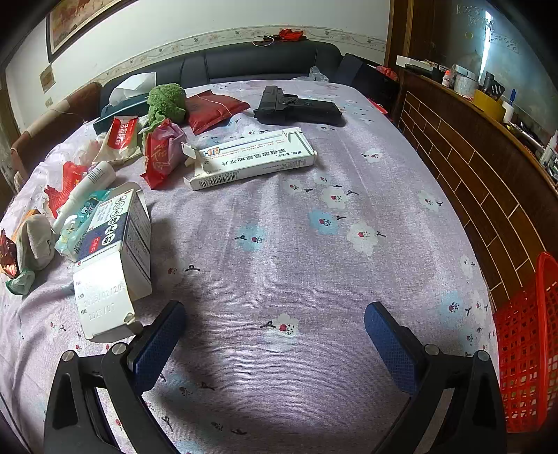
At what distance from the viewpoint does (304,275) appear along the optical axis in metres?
0.124

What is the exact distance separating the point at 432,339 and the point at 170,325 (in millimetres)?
146

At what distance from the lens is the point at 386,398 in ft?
0.256

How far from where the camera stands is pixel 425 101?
53.6 cm

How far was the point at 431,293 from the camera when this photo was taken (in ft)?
0.365

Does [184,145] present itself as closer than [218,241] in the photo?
No

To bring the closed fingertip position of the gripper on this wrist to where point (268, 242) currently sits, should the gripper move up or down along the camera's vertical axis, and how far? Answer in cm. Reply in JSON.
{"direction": "up", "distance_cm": 3.6}

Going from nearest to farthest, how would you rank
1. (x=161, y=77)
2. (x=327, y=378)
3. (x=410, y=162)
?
(x=327, y=378), (x=410, y=162), (x=161, y=77)

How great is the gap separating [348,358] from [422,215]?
0.130m

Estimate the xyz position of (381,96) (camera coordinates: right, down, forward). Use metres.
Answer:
(0.548, -0.750, 0.823)

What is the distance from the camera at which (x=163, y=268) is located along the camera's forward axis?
0.126 meters

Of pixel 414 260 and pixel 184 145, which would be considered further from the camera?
pixel 184 145

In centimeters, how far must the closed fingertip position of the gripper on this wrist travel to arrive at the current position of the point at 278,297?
1.4

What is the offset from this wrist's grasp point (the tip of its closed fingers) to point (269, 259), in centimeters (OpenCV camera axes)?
(-0.5, -2.5, 0.1)

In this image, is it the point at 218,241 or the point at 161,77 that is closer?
the point at 218,241

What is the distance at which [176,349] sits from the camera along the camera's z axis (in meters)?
0.097

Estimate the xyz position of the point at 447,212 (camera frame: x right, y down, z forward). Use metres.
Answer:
(0.158, -0.026, 0.148)

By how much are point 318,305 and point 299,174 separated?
115mm

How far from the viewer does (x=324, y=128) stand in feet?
0.792

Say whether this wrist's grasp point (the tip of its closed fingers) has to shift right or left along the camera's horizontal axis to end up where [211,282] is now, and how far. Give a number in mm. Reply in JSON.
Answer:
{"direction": "left", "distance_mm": 39}

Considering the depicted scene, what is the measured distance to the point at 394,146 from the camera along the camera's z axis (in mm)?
212

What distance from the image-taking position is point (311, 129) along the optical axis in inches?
9.40

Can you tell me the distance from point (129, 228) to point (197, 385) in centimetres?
9.4

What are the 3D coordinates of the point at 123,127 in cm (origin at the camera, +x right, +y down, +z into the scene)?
(-21.8, -16.3, 21.8)

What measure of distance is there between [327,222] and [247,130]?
0.512 feet

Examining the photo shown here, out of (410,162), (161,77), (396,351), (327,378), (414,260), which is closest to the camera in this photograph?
(396,351)

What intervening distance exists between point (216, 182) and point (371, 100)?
1117mm
